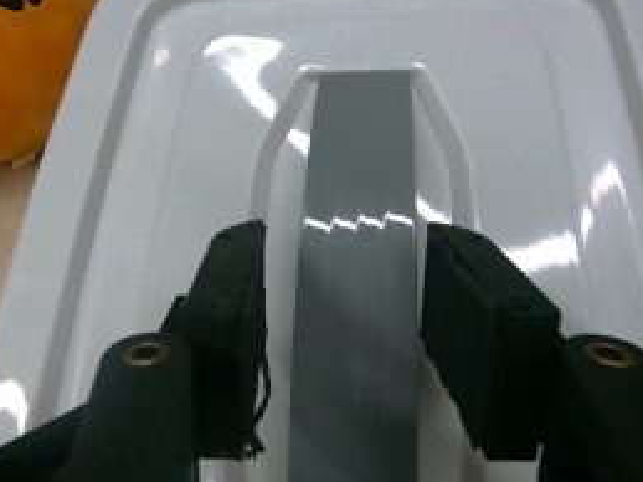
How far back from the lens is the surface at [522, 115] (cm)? 16.5 centimetres.
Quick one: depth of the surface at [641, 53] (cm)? 15.6 centimetres.
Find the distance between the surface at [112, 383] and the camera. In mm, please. 63 millimetres.
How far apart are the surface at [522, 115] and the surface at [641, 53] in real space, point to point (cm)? 3.6 centimetres.
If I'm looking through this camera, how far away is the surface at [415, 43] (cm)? 17.7 centimetres.
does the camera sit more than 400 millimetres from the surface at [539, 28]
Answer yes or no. No.
